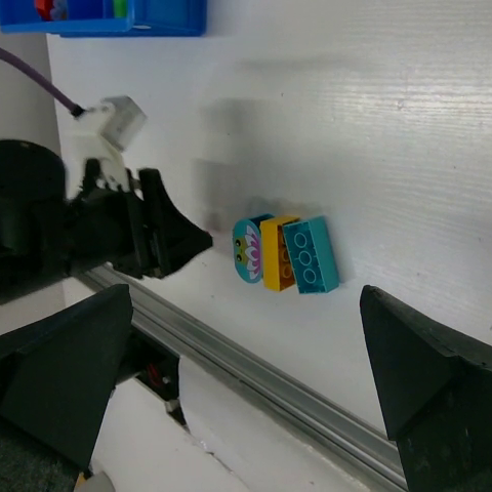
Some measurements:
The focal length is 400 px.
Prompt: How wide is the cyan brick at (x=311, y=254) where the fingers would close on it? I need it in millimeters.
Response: About 38 millimeters.

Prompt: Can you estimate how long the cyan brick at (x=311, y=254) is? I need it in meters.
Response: About 0.06 meters.

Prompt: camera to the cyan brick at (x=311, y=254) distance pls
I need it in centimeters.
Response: About 34 centimeters.

